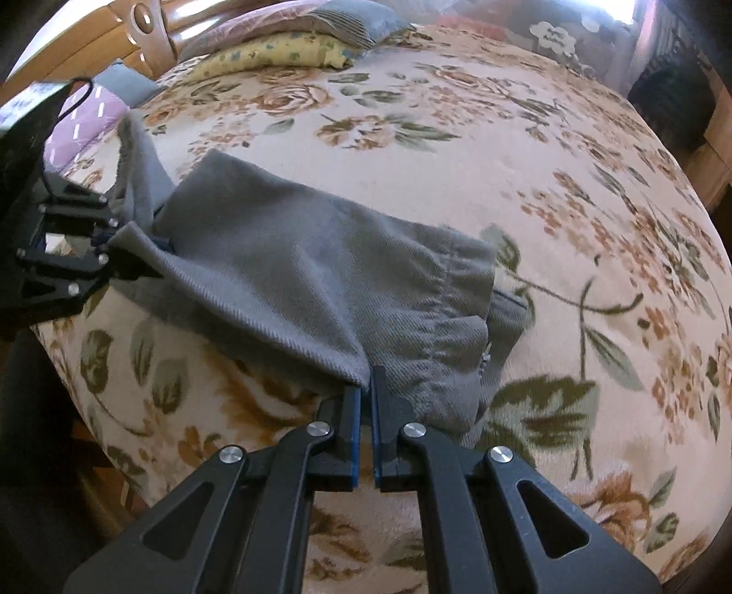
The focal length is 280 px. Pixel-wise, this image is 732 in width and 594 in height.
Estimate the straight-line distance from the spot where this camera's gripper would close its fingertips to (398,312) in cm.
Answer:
3.8

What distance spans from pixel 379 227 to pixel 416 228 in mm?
23

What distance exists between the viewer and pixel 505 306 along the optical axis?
5.85 inches

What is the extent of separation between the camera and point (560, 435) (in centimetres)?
12.6

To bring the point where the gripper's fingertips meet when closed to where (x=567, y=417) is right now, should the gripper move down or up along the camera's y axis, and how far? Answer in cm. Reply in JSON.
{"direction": "down", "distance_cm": 3.7}

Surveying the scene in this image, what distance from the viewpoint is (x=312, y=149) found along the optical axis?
0.914 ft

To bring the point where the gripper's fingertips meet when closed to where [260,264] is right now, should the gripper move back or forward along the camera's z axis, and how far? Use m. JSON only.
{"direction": "forward", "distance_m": 0.023}

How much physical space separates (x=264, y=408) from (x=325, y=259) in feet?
0.30

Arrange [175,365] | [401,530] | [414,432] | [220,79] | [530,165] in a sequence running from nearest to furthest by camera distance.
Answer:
1. [414,432]
2. [401,530]
3. [175,365]
4. [530,165]
5. [220,79]

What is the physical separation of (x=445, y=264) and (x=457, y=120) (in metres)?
0.28

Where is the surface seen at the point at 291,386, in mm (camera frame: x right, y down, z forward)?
(-40, 48, 150)

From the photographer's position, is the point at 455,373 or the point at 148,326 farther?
the point at 148,326

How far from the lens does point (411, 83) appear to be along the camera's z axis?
0.37 m

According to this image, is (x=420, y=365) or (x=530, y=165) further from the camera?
(x=530, y=165)

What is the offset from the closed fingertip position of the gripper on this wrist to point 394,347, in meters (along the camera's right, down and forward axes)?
(0.014, -0.014, 0.004)

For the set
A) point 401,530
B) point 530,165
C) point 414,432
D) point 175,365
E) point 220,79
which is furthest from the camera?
point 220,79

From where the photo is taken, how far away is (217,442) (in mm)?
134

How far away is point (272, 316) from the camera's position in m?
0.14

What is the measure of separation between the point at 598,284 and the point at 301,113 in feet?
1.36

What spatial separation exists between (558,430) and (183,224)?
28.1cm

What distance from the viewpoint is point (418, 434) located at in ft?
0.25

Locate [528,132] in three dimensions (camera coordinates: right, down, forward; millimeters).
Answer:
(241, -246, 303)

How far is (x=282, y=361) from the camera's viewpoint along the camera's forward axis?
154 mm

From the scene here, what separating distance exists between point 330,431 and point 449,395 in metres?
0.07

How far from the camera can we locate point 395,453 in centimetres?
7.2

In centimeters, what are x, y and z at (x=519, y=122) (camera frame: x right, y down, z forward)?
(23.8, -27.3, 31.6)

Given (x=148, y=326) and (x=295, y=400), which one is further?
(x=148, y=326)
